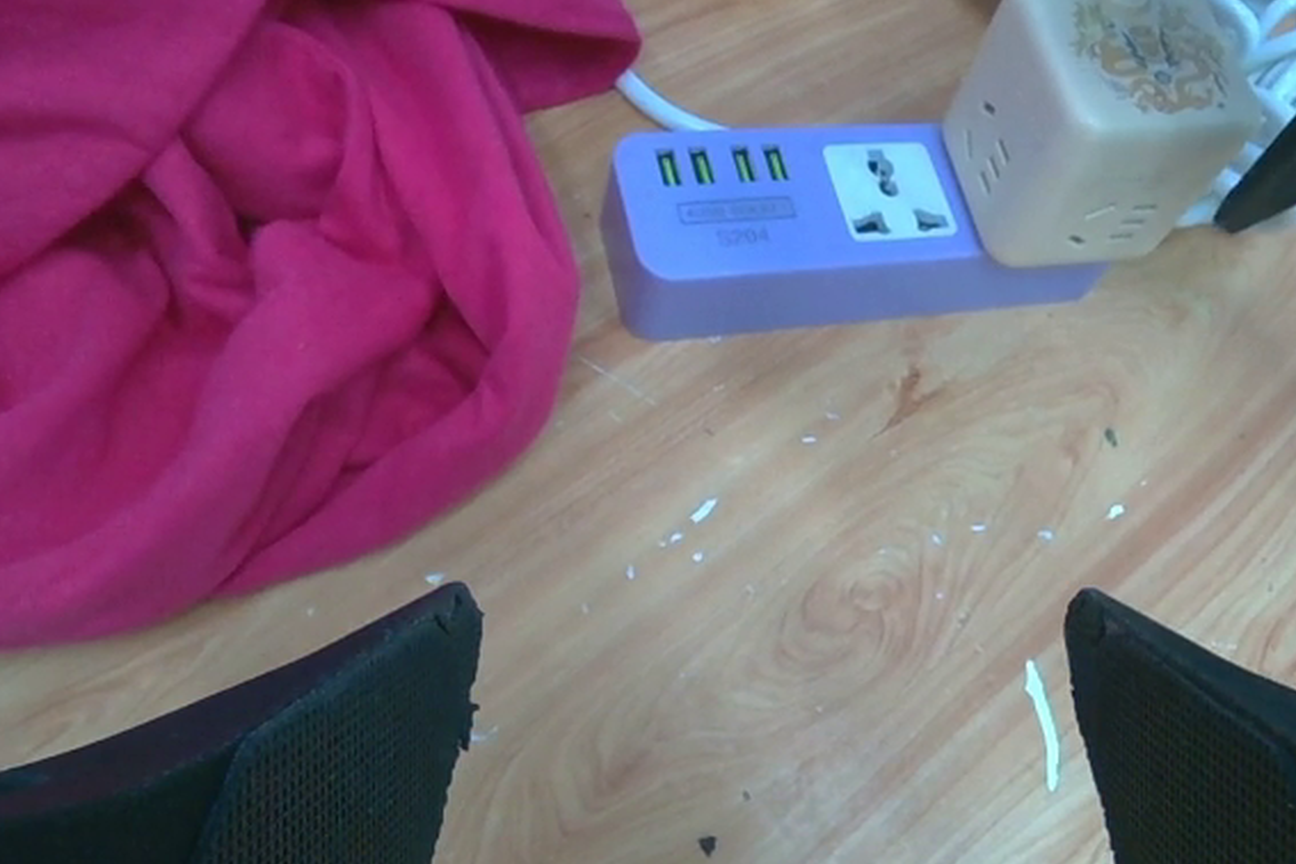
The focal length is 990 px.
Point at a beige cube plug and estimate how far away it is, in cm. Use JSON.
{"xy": [1089, 110], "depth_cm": 23.2}
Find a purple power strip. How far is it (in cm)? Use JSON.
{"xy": [792, 232], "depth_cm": 27.0}
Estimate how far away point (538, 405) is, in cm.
23.6
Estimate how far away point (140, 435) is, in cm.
21.6
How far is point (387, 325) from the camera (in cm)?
22.5
